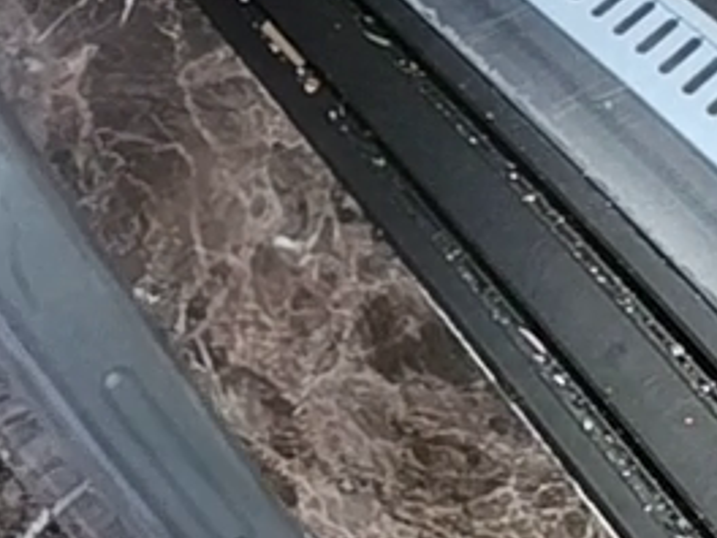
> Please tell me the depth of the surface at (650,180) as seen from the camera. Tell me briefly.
From where the picture was taken, the surface at (650,180) is about 10.5 in away.
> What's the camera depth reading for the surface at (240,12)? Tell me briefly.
Relative to the camera, the surface at (240,12) sits at a depth of 14.1 in.
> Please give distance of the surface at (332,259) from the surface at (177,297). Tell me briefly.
Taking depth into account, the surface at (332,259) and the surface at (177,297) are 2.2 in apart.
